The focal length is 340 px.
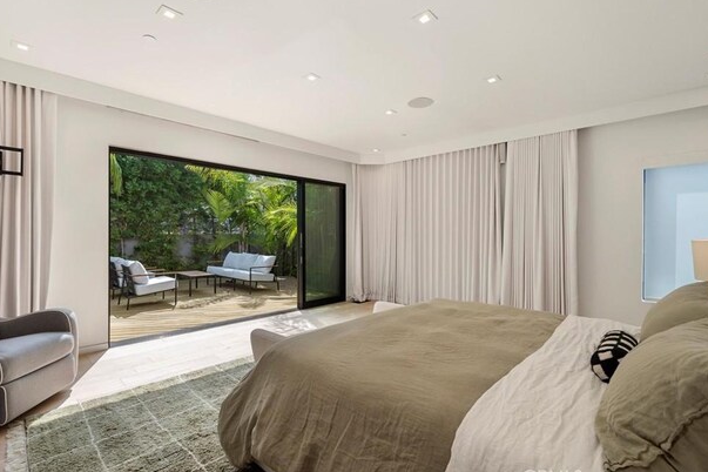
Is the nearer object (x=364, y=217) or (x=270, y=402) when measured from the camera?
(x=270, y=402)

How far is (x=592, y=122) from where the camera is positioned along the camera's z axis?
12.8 ft

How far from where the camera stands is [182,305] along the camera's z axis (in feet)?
18.8

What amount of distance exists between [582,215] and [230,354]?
13.8 ft

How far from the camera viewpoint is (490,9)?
7.00 feet

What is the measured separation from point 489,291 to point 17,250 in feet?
16.5

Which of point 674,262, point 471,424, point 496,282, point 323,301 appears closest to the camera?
point 471,424

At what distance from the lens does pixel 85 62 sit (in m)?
2.76

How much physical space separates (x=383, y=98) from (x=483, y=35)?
1.27m

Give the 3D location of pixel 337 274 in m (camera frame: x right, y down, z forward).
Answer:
(-0.29, 0.67, 6.06)

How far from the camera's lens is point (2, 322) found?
2480 millimetres

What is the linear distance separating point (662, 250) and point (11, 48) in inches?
243

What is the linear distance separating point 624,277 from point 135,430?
4666 millimetres

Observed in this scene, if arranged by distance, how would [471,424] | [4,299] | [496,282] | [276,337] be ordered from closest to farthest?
[471,424]
[276,337]
[4,299]
[496,282]

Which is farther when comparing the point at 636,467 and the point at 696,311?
the point at 696,311

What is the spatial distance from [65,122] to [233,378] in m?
2.87

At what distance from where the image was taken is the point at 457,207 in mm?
5060

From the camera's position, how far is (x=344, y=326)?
2.09 meters

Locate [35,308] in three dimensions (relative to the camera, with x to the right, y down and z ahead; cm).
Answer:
(-276, 63, 292)

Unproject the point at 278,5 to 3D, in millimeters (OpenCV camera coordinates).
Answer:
(-457, -1400, 2080)

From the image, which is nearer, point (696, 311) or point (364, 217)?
point (696, 311)

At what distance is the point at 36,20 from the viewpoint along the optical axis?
2221 millimetres

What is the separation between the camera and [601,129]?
13.1 ft
